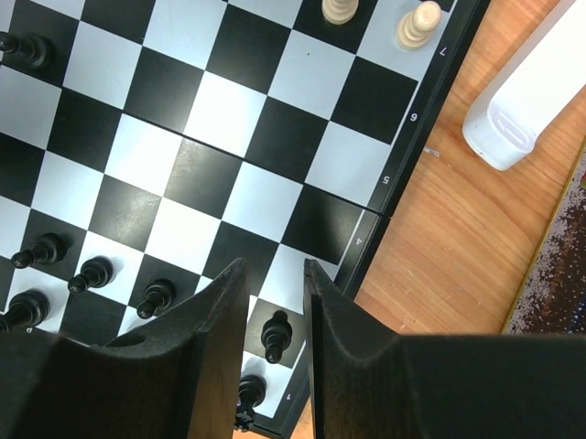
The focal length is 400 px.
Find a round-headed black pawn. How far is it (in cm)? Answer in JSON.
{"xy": [276, 328], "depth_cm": 20.2}
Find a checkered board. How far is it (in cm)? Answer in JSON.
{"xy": [207, 142], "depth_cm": 19.0}
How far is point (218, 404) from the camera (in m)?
0.089
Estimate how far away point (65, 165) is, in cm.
19.6
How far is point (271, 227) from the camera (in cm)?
19.7
